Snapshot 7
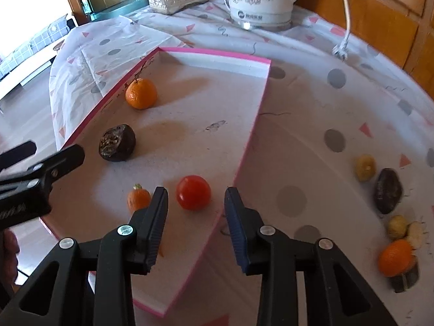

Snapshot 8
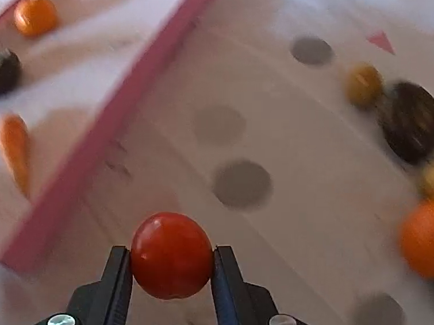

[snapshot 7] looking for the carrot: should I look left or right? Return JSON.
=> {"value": "left"}
